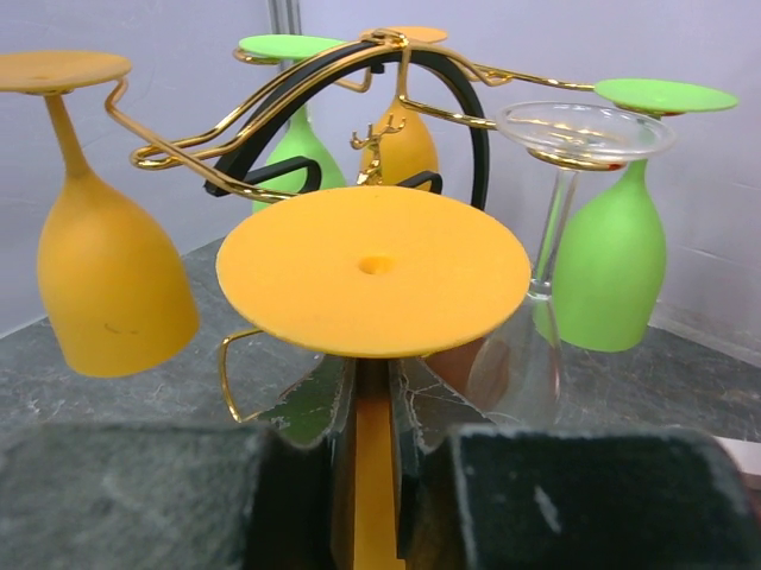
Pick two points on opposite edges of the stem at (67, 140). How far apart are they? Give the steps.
Physical size: about 3.9 cm
Opposite edges: (53, 95), (79, 175)
Size in pixels = sqrt((79 - 53)^2 + (175 - 95)^2) = 84 px
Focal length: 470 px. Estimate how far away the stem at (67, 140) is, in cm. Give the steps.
Distance from the camera = focal length * physical size / size in pixels = 470 * 3.9 / 84 = 21.8 cm
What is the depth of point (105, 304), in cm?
25.7
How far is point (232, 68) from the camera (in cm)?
65.3
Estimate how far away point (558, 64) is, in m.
0.448
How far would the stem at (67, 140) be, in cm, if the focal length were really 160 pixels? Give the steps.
Distance from the camera = focal length * physical size / size in pixels = 160 * 3.9 / 84 = 7.4 cm
